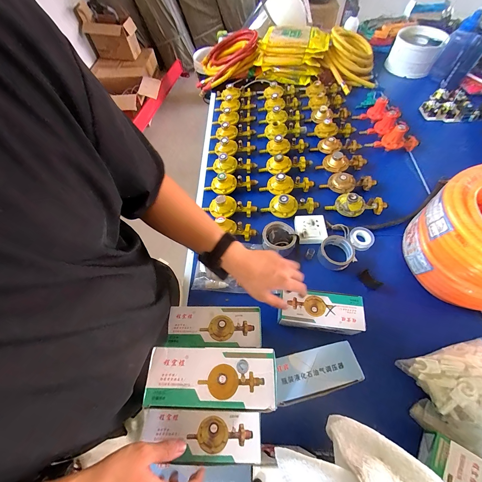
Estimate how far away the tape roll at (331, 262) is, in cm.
63.5
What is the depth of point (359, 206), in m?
0.679
